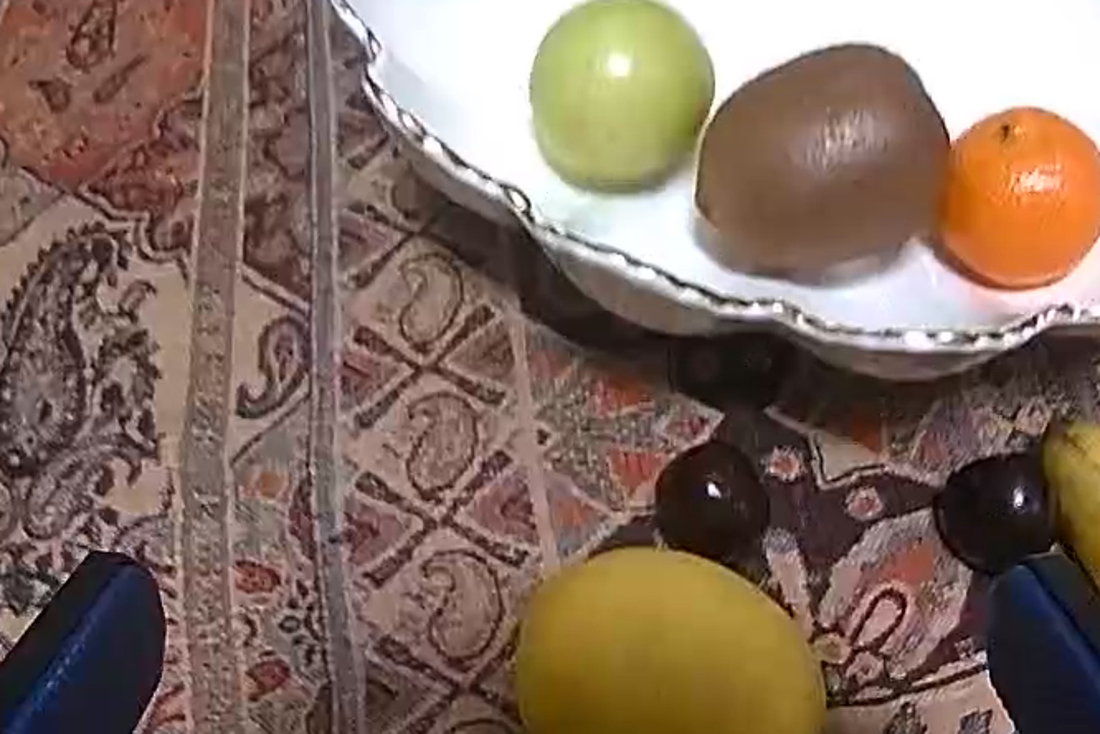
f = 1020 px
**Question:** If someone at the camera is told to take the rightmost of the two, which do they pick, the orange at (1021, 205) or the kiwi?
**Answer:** the orange

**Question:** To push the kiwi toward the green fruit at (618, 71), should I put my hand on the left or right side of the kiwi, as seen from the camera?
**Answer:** right

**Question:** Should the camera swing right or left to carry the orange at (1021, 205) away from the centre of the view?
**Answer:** left

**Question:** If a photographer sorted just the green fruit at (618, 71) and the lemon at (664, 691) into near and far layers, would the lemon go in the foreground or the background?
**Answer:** the foreground

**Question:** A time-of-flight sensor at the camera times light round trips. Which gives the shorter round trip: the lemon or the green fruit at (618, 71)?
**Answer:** the lemon

